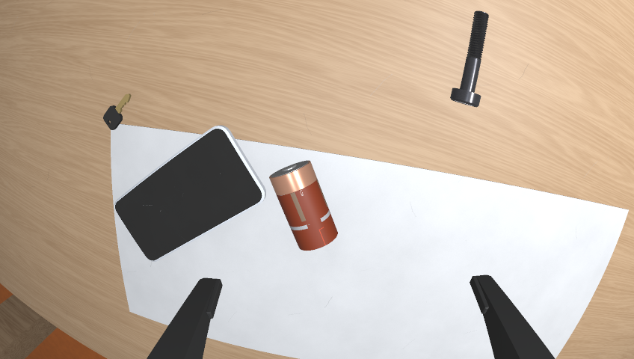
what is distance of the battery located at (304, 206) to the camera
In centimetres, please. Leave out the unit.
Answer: 22.5
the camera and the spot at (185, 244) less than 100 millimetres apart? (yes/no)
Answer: no
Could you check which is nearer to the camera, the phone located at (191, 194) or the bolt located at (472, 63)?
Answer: bolt
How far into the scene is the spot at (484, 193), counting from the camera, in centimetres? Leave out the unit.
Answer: 24.3
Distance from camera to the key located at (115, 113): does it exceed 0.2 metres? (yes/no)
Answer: yes
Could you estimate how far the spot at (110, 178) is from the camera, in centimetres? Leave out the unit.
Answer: 27.3
